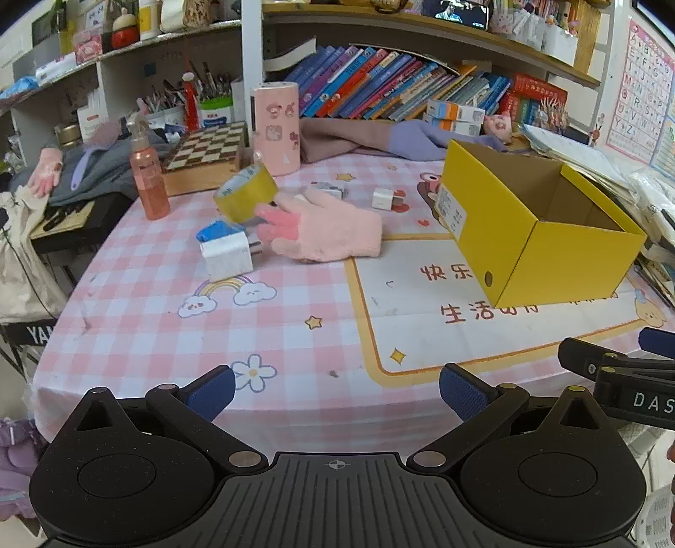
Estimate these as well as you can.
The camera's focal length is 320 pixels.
Query: The orange spray bottle and the pink cylinder: which one is nearer to the camera? Tell me briefly.
Result: That would be the orange spray bottle.
Query: Which of these two is further from the camera: the large white plug, the yellow tape roll? Tell me briefly.
Result: Looks like the yellow tape roll.
Query: Before I go further, how long is the pink glove? Tell me briefly.
Result: About 139 mm, I think.
Query: closer one? the checked tablecloth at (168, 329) / the chessboard case
Tell me briefly.
Result: The checked tablecloth is closer.
